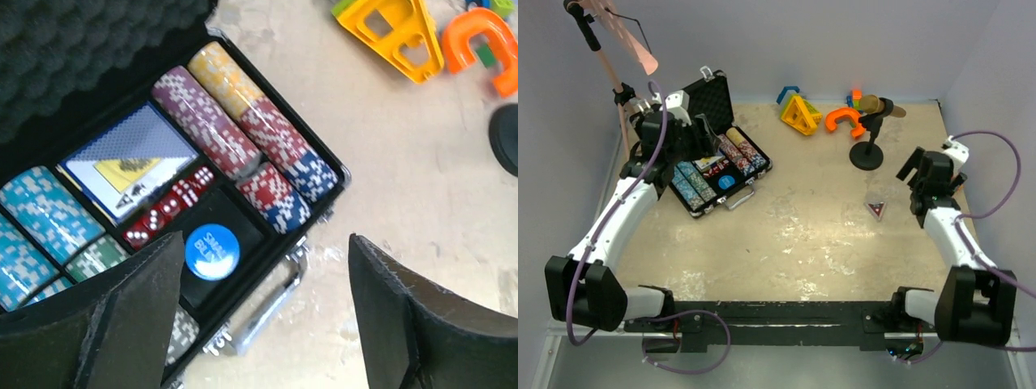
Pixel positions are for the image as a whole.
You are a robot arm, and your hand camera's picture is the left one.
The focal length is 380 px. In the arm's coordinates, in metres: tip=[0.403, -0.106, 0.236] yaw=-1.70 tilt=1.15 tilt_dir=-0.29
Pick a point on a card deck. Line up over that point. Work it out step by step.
Card deck: pixel (130, 162)
Going straight down, the gripper lands at: (192, 269)
Gap right in the image ≈ -0.061 m
Gap up in the image ≈ 0.083 m
Image right, in the arm's axes = (cos(yaw), sin(yaw)) = (cos(-1.70), sin(-1.70)) = (-0.129, -0.992)
Image up, in the arm's axes = (-sin(yaw), cos(yaw)) = (0.992, -0.129)
Move = gap right × image right + gap up × image up = -0.061 × (-0.129, -0.992) + 0.083 × (0.992, -0.129) = (0.090, 0.050) m
New position = tip + move = (0.403, -0.106) + (0.090, 0.050) = (0.493, -0.056) m
Length of the move = √(0.090² + 0.050²) = 0.103 m
Lined up before moving (within 0.02 m)? 0.103 ≥ 0.02, so no
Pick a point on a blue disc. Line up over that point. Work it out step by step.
Blue disc: pixel (211, 252)
Going straight down, the gripper lands at: (192, 269)
Gap right in the image ≈ 0.014 m
Gap up in the image ≈ 0.014 m
Image right, in the arm's axes = (cos(yaw), sin(yaw)) = (cos(-1.70), sin(-1.70)) = (-0.129, -0.992)
Image up, in the arm's axes = (-sin(yaw), cos(yaw)) = (0.992, -0.129)
Move = gap right × image right + gap up × image up = 0.014 × (-0.129, -0.992) + 0.014 × (0.992, -0.129) = (0.012, -0.016) m
New position = tip + move = (0.403, -0.106) + (0.012, -0.016) = (0.415, -0.122) m
Length of the move = √(0.012² + (-0.016)²) = 0.02000 m
Lined up before moving (within 0.02 m)? 0.02000 ≥ 0.02, so no
